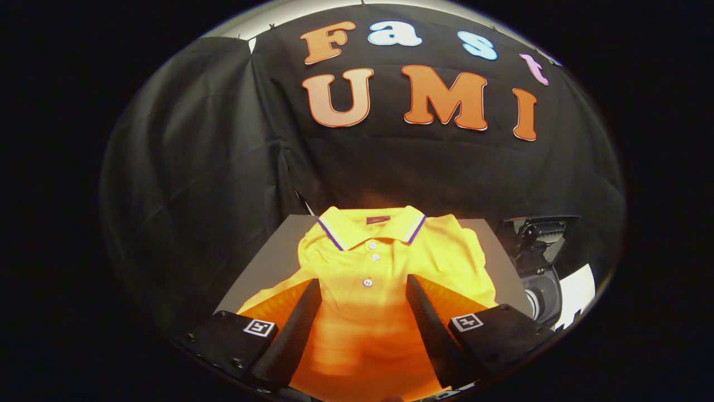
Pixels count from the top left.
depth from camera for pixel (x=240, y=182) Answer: 637 millimeters
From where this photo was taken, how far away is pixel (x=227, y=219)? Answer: 601 millimeters
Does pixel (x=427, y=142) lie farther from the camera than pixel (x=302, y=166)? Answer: No
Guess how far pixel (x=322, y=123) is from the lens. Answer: 716 millimeters
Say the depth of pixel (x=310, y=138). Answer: 773 millimeters
